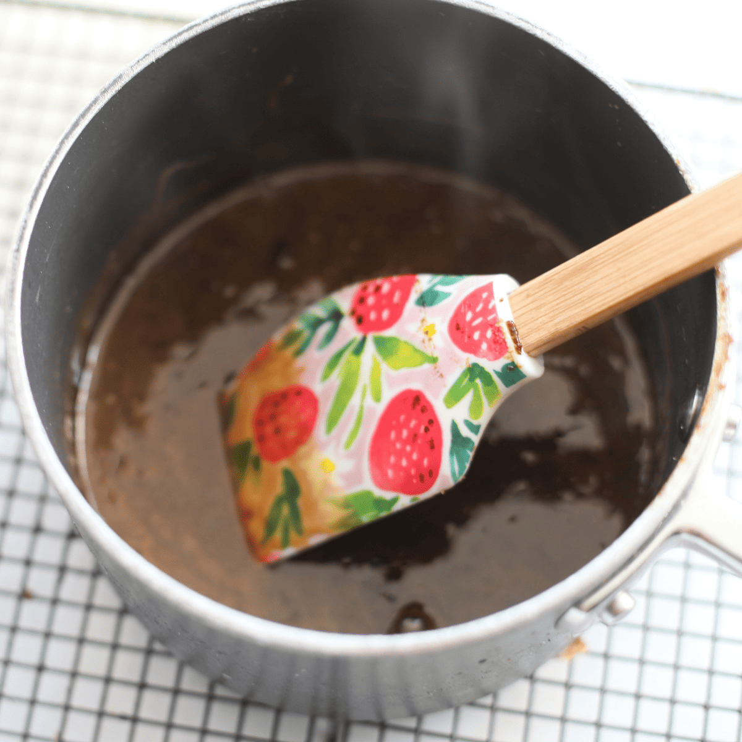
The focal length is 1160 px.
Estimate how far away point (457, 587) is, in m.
0.277
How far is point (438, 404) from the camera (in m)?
0.268
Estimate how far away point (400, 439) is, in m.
0.274
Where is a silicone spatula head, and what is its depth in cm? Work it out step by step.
Location: (368, 404)
Edge pixels: (238, 506), (515, 285)
Apparent span = sqrt((515 - 238)^2 + (506 - 285)^2) = 354 px
Actual span: about 8.5 cm
Depth = focal length * actual span / apparent span = 1160 * 8.5 / 354 = 27.9 cm
